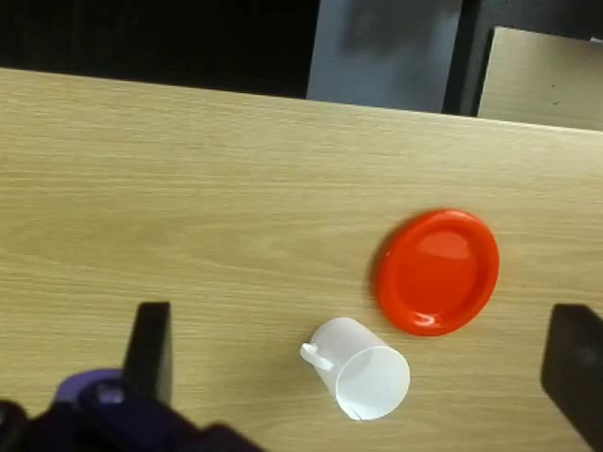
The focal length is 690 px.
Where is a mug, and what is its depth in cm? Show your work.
Location: (359, 370)
Opposite edges: (326, 321), (393, 410)
Size in pixels = √((393 − 326)² + (410 − 321)²) = 111 px
Actual size ≈ 10.6 cm
Distance from the camera = focal length × actual size / size in pixels = 690 × 10.6 / 111 = 65.9 cm
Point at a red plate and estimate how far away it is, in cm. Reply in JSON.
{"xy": [440, 272], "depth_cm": 70.3}
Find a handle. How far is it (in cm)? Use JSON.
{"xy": [316, 357], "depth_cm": 64.0}
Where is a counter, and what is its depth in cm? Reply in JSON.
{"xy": [55, 203], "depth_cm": 60.6}
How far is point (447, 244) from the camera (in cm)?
69.6
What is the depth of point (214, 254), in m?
0.650
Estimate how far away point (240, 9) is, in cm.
131.1
